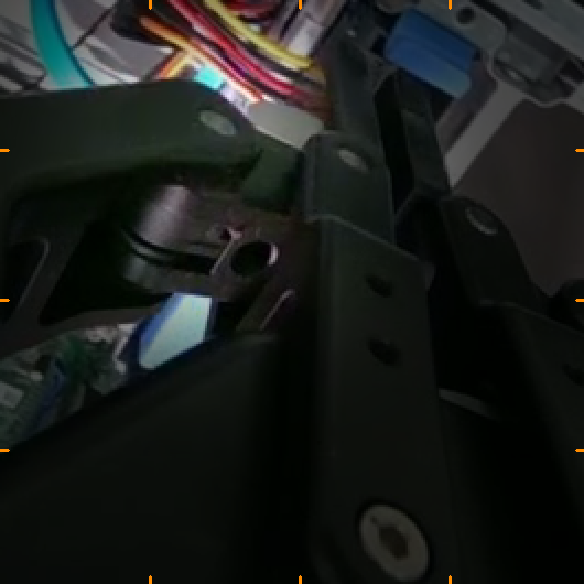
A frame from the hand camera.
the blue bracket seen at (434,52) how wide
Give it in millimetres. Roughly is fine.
11 millimeters
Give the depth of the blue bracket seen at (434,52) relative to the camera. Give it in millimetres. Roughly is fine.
162 millimeters
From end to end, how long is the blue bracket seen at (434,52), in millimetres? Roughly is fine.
16 millimeters
